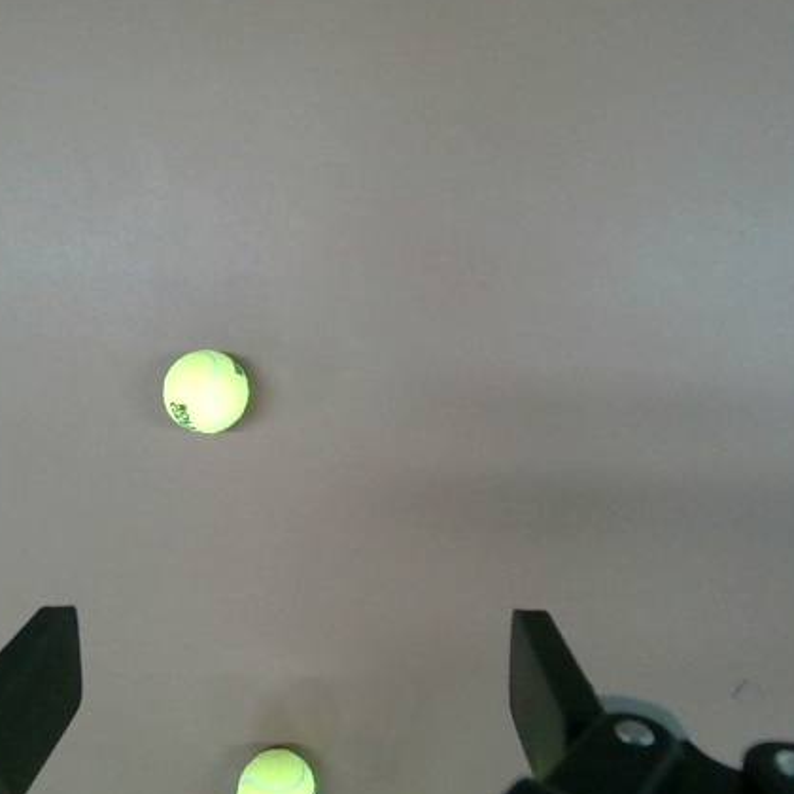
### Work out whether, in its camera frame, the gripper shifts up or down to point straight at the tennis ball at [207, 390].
Up

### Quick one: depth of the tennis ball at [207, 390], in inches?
22.6 inches

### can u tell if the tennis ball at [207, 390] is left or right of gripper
Left

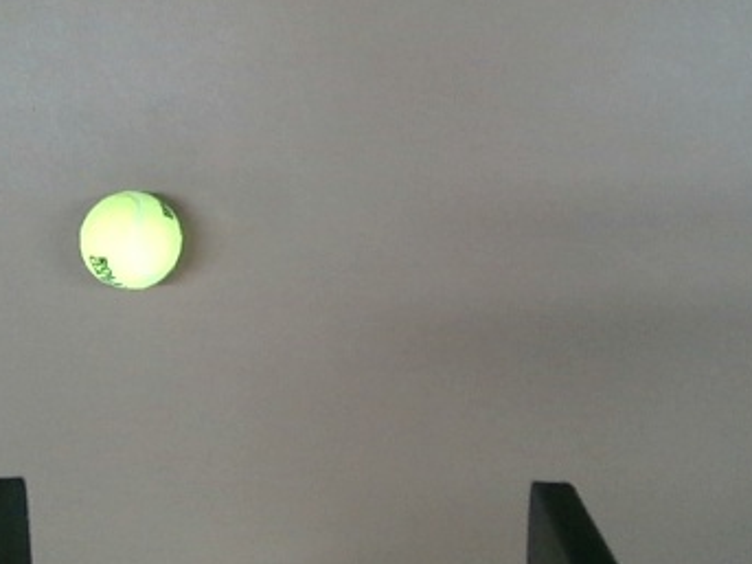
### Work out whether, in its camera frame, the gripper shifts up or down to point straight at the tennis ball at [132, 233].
Up

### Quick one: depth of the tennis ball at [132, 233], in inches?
22.3 inches

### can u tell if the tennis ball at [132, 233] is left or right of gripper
Left

